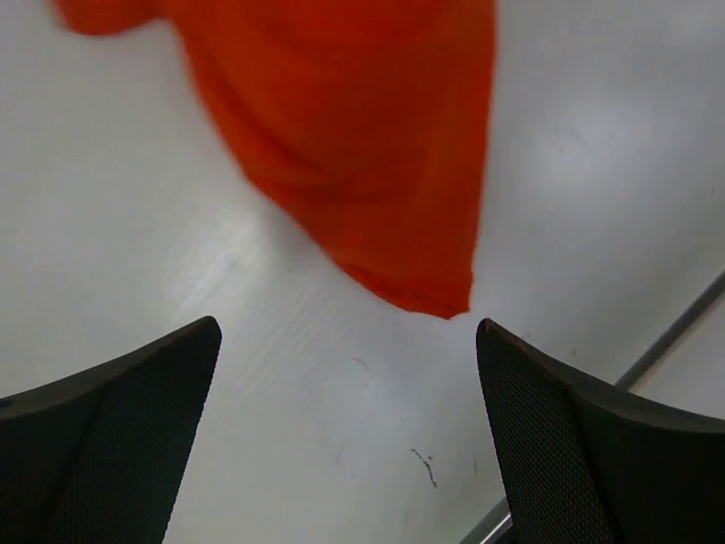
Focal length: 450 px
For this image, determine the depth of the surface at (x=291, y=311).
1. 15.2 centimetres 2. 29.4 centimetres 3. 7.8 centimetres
2.
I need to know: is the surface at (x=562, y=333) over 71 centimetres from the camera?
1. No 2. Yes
1.
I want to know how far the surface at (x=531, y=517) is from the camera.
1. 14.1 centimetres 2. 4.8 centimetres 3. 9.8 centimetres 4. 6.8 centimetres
3.
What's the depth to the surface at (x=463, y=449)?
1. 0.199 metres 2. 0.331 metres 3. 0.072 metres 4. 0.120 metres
2.
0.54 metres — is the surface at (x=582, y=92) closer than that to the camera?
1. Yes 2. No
1.
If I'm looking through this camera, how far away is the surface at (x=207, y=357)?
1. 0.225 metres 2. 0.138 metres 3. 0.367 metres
2.
